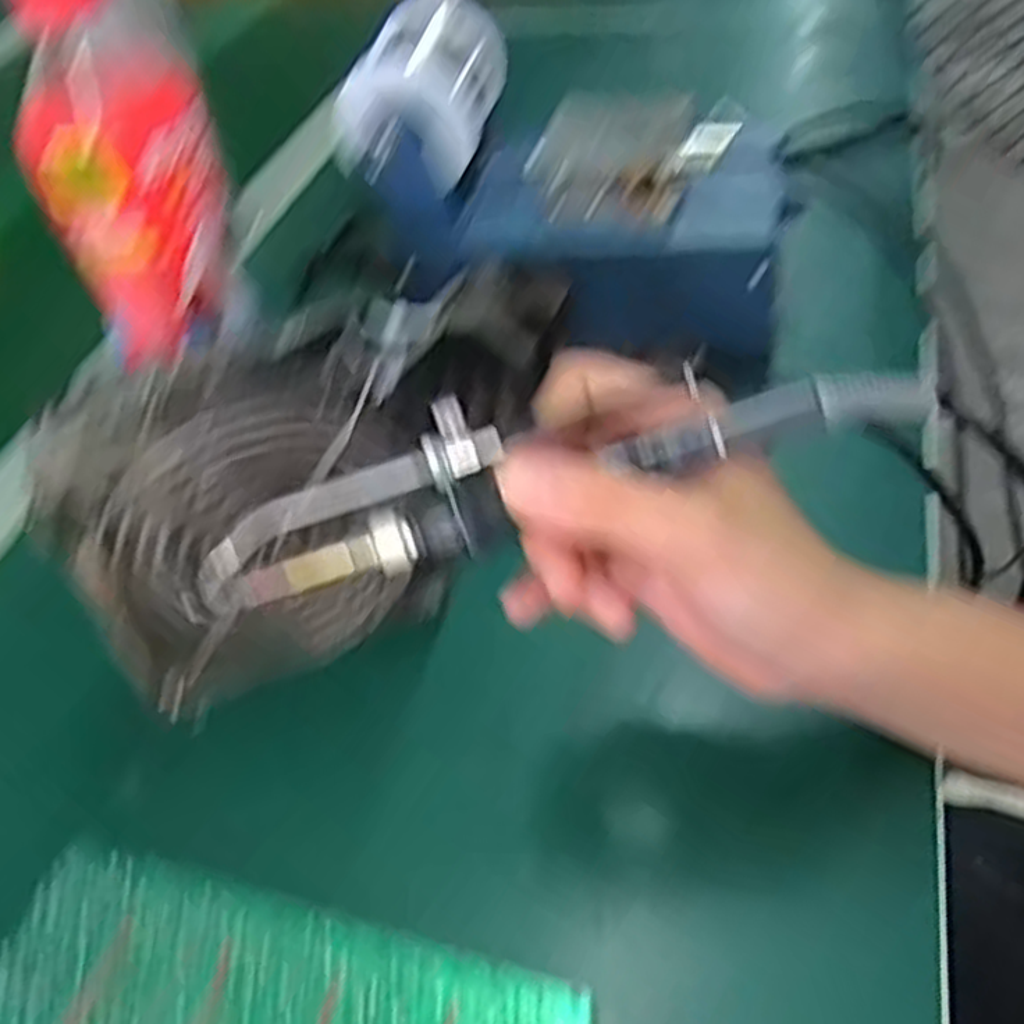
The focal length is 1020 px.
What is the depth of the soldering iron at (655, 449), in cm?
28.2
